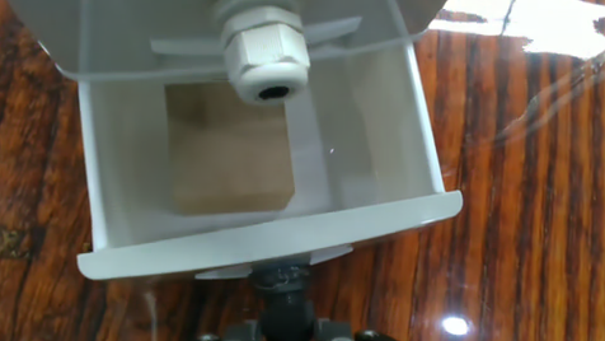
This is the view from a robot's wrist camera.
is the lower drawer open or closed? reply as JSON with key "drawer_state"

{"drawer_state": "open"}

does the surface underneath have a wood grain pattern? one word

Yes

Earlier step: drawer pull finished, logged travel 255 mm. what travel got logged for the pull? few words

255 mm

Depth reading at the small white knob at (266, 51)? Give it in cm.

~19.2 cm

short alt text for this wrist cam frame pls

Pulled-out white drawer over glossy wood

